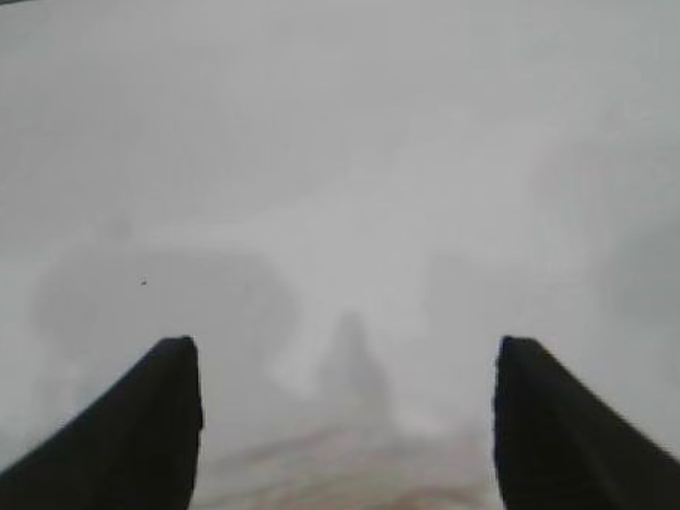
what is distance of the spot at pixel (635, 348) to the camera 0.266 metres or so.
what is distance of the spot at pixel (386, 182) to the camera 0.293 metres or so.
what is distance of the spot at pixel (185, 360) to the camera 0.111 metres or so.
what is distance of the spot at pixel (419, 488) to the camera 0.257 metres or so.
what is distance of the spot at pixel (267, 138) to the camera 0.308 metres or so.
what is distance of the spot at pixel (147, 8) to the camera 0.337 metres or so.
